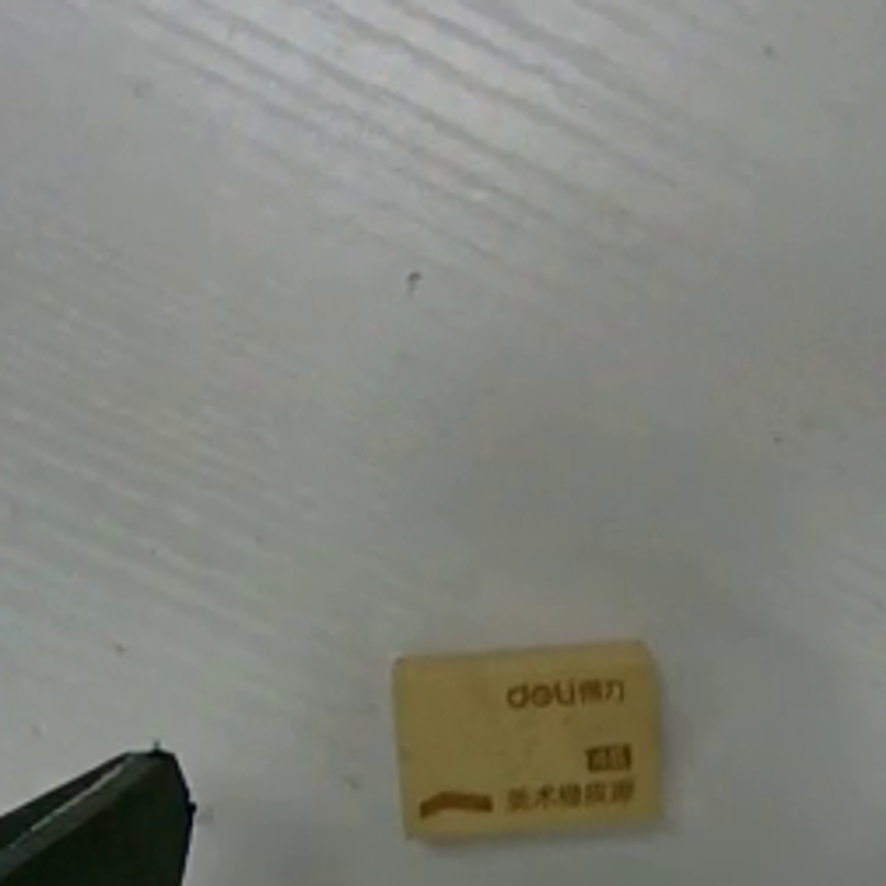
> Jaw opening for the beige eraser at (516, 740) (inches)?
Approximately 0.9 inches.
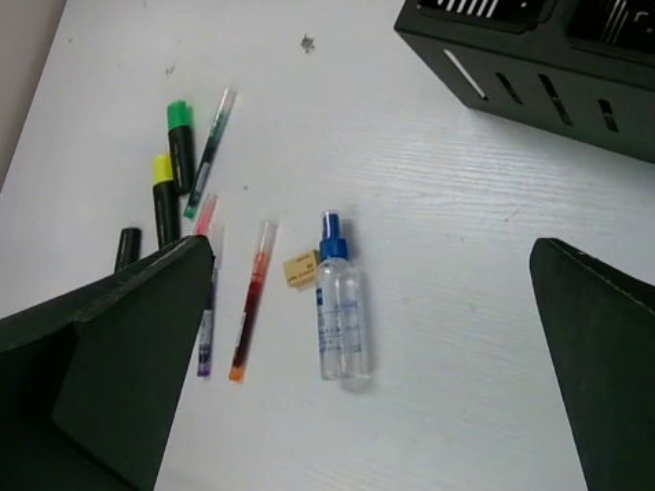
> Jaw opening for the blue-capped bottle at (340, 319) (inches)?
Approximately 1.4 inches.
